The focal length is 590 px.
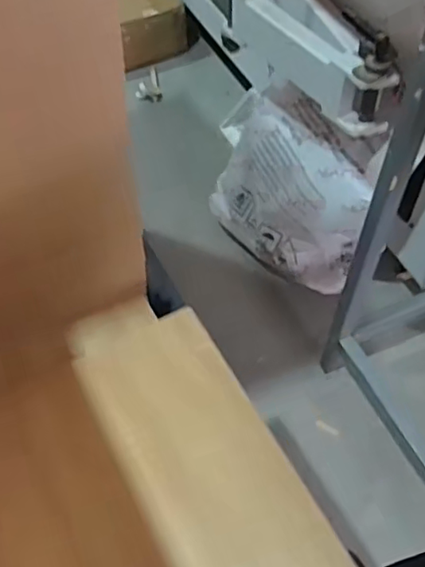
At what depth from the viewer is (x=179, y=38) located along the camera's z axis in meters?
1.945

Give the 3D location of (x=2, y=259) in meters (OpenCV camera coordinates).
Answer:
(-0.275, -0.031, 0.784)

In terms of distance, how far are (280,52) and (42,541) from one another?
0.936 meters

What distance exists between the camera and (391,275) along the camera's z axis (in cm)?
139.5

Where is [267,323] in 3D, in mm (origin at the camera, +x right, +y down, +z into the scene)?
(117, 87, 1256)

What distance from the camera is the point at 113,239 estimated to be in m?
0.816

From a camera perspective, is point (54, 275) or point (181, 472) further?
point (54, 275)

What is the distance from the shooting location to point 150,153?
171.4cm

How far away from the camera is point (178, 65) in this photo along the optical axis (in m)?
1.962

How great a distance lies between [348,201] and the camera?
114.6cm

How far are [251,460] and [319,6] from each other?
0.908m

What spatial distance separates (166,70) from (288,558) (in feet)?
5.608

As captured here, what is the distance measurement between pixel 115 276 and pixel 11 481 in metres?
0.309

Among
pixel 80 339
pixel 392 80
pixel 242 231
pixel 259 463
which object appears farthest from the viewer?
pixel 242 231

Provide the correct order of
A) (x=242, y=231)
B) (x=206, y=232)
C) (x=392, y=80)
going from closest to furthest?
1. (x=392, y=80)
2. (x=242, y=231)
3. (x=206, y=232)

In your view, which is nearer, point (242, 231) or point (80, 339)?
point (80, 339)

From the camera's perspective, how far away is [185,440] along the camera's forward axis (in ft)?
2.096

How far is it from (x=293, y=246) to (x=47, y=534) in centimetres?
87.9

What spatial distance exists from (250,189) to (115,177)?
57.8 centimetres

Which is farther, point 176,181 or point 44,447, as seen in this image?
point 176,181

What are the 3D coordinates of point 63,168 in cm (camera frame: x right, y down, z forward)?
(-19.8, -15.1, 80.4)

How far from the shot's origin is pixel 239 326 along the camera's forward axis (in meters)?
1.249

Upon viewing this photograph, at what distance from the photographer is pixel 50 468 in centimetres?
62.2
